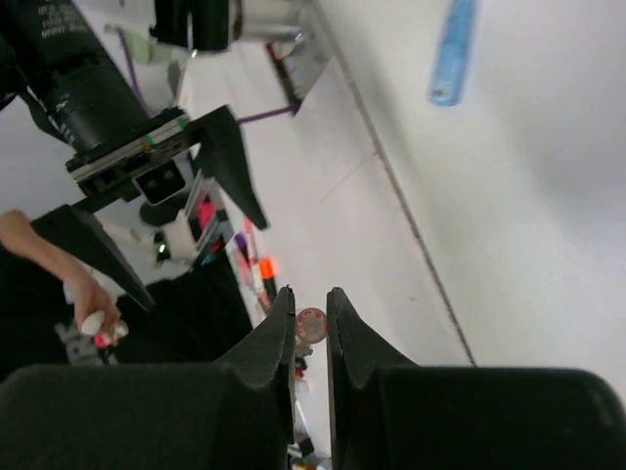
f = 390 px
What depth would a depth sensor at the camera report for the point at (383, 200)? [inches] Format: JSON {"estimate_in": 16.8}
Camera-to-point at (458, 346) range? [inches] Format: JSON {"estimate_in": 15.3}
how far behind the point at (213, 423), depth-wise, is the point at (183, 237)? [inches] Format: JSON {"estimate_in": 41.3}
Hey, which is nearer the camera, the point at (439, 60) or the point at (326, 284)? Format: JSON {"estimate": "point at (439, 60)"}
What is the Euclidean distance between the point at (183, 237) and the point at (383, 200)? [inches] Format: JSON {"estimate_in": 31.7}
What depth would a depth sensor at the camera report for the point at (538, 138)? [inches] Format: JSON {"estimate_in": 11.0}
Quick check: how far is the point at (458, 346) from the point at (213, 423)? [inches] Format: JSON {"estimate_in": 15.4}
